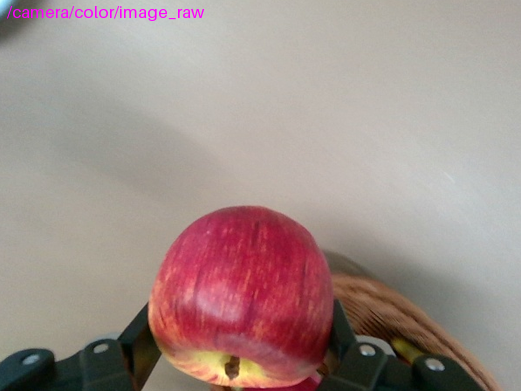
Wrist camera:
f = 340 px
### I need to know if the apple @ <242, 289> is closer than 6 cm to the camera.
No.

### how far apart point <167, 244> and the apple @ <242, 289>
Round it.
~30 cm

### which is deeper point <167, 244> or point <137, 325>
Point <167, 244> sits farther back.

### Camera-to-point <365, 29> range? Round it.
Somewhere near 33 cm.

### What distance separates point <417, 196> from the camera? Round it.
Depth: 35 cm.

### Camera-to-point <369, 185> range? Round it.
It's roughly 36 cm from the lens.

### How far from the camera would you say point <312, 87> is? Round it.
Close to 34 cm.

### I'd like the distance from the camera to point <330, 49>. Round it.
Roughly 33 cm from the viewpoint.

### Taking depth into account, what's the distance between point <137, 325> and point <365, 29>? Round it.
It comes to 33 cm.

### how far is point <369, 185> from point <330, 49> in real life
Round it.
Straight line: 14 cm.

